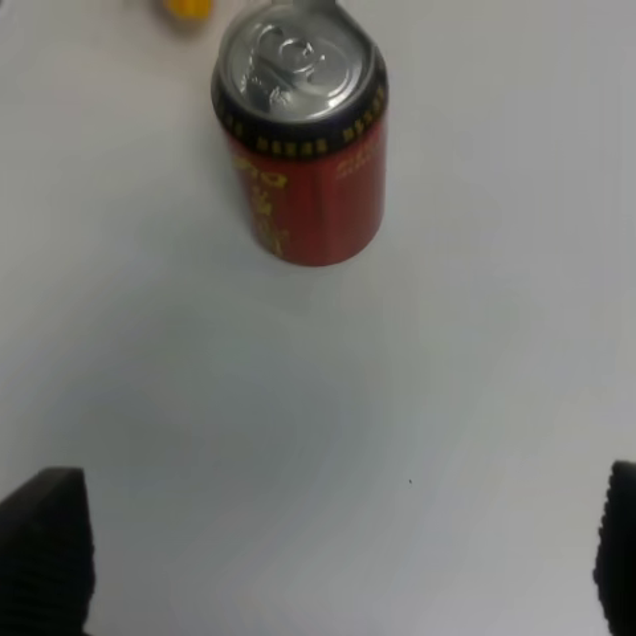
- left/right + up/down from the gripper axis to the red can seen at (x=301, y=78)
Use inches. Return JSON. Count right and down as positive.
- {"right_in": -0.5, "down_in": -1.9}
- how far do the fingers have to go forward to get to the red can seen at (x=301, y=78)
Use inches. Return JSON.
- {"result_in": 6.2}
